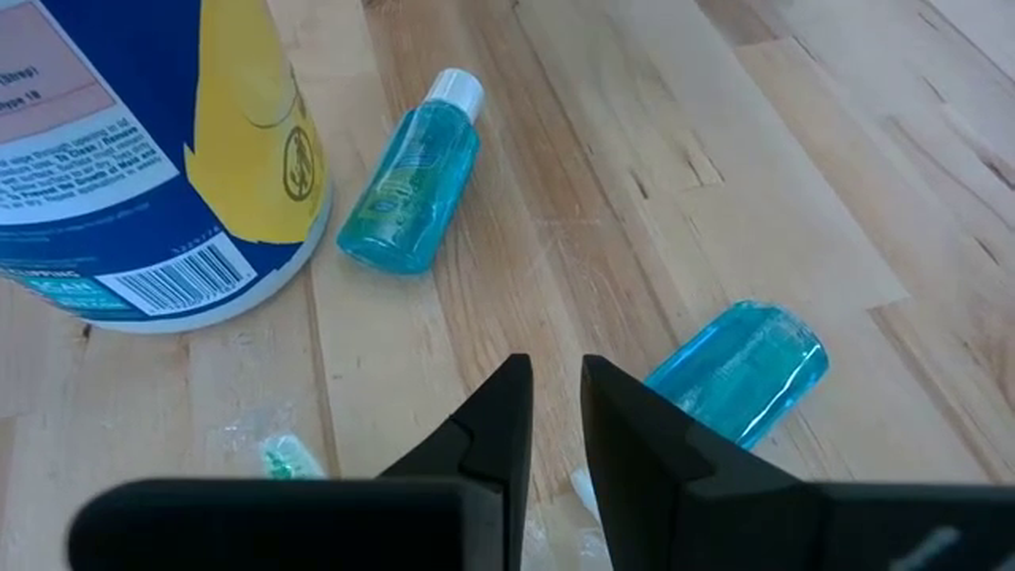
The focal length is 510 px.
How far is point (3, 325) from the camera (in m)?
0.18
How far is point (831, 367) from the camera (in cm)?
18.2
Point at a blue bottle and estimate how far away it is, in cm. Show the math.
Pixel: (400, 219)
Endpoints: (385, 152), (461, 190)
Size in pixels = sqrt((461 - 385)**2 + (190 - 152)**2) = 85 px
Actual size ~ 3.3 cm
Distance from the camera = focal length * actual size / size in pixels = 510 * 3.3 / 85 = 19.8 cm
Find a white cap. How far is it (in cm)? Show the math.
Pixel: (455, 88)
Endpoints: (434, 81), (482, 102)
Size in pixels = sqrt((482 - 434)**2 + (102 - 81)**2) = 52 px
Actual size ~ 2.2 cm
Distance from the camera = focal length * actual size / size in pixels = 510 * 2.2 / 52 = 21.6 cm
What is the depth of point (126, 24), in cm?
9.9
